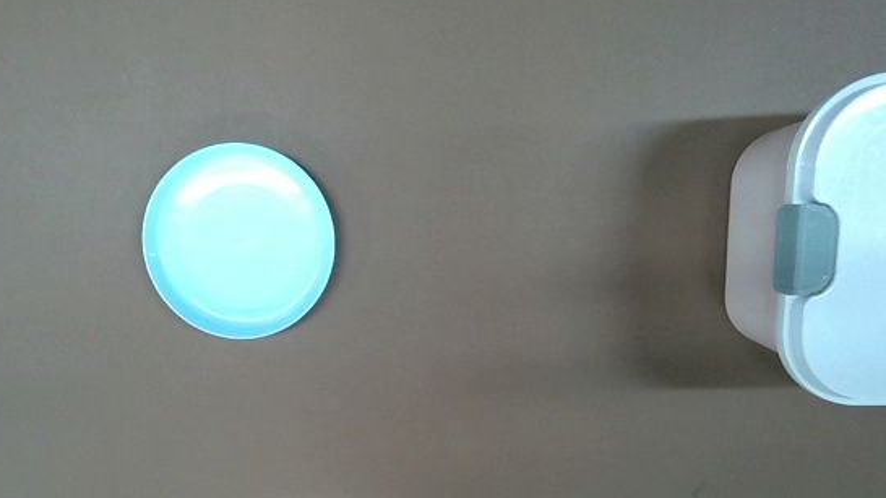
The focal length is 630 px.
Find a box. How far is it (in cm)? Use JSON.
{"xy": [821, 252], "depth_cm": 43.8}
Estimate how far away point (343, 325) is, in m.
0.621
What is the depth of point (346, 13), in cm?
56.9
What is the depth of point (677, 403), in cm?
62.0
